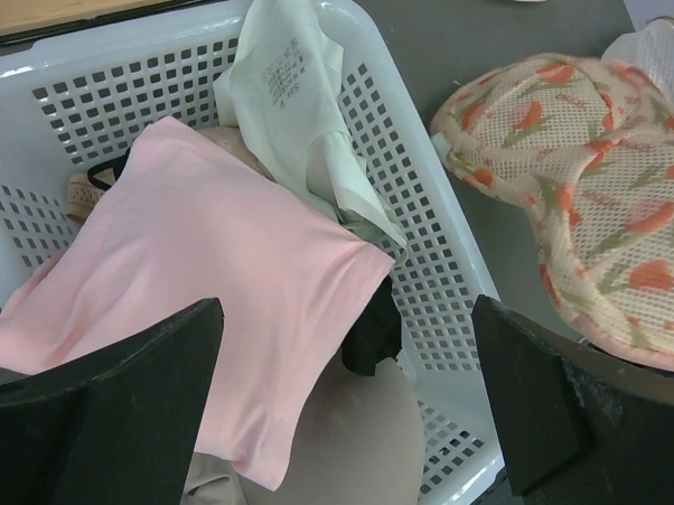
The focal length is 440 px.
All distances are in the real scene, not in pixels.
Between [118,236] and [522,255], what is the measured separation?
1.297 feet

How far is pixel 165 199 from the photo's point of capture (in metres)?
0.223

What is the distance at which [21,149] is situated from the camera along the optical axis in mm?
252

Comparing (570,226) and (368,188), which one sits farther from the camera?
(570,226)

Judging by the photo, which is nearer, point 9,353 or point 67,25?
point 9,353

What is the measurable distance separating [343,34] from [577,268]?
22.3cm

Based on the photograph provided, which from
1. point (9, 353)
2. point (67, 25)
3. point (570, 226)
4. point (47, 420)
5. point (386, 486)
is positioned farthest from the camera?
point (67, 25)

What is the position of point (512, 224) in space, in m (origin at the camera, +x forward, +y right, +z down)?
(0.464, 0.187, -0.030)

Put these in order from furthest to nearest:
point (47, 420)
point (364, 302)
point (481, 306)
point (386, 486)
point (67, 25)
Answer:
point (67, 25) → point (386, 486) → point (364, 302) → point (481, 306) → point (47, 420)

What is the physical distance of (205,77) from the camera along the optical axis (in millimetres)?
293

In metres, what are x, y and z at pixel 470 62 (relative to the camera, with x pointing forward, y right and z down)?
(0.467, 0.144, -0.205)

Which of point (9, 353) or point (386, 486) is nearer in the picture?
point (9, 353)

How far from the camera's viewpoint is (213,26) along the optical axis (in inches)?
10.23

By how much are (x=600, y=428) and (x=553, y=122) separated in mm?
319

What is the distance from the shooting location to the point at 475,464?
0.298m

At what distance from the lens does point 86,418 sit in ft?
0.243

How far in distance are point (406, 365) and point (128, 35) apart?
320 millimetres

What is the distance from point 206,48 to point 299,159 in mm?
93

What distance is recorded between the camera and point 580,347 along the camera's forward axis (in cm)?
9.8

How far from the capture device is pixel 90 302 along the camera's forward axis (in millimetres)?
194

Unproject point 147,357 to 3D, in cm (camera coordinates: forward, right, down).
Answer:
(9.6, -4.2, 2.3)

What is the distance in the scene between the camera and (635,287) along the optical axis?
265mm
